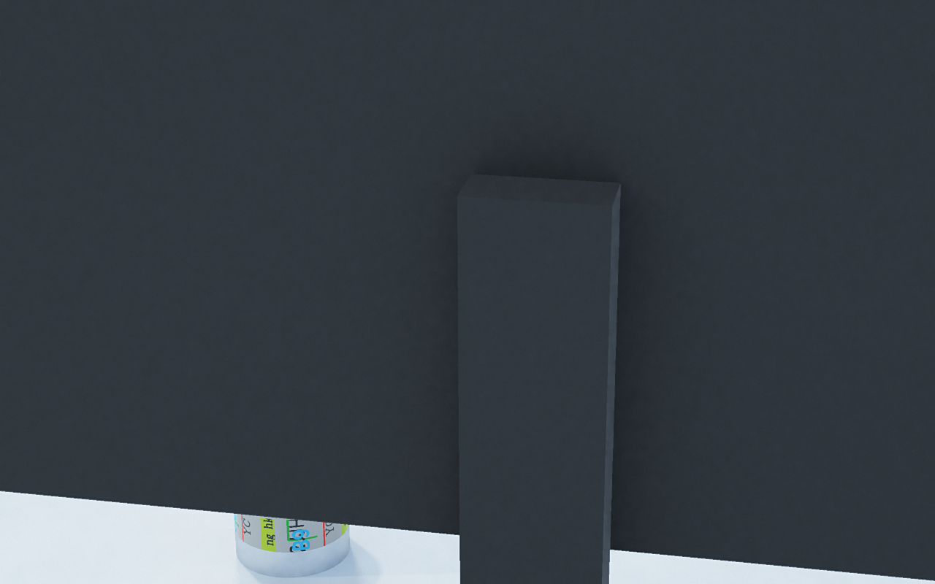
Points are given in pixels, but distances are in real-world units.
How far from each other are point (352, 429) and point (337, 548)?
24.5 cm

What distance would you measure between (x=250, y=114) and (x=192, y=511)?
38.5 cm

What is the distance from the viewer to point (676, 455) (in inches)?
27.65

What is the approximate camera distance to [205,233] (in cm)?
70.6

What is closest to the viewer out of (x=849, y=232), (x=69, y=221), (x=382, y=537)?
(x=849, y=232)

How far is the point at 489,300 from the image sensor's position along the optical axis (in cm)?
66.4

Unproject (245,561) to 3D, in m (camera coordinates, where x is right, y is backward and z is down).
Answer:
(-0.115, -0.957, 0.140)

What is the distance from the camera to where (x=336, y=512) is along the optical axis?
74.1 cm

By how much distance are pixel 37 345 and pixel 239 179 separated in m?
0.117

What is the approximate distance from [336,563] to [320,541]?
20 millimetres

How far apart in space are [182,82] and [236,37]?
28 mm

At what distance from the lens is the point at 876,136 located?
641 millimetres

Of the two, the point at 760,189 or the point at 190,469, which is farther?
the point at 190,469

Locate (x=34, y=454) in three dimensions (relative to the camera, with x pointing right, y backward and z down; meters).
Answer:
(-0.178, -0.759, 0.067)

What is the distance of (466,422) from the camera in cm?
68.4

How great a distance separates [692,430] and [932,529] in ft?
0.318

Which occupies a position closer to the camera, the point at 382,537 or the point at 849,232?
the point at 849,232

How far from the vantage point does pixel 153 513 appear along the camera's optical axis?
39.81 inches

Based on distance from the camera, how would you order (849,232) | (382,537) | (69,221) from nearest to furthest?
1. (849,232)
2. (69,221)
3. (382,537)

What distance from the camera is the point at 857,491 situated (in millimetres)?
693

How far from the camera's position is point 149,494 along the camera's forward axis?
756 mm

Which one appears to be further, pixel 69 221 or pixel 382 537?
pixel 382 537

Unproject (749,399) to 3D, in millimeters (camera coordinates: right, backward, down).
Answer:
(105, -688, 40)
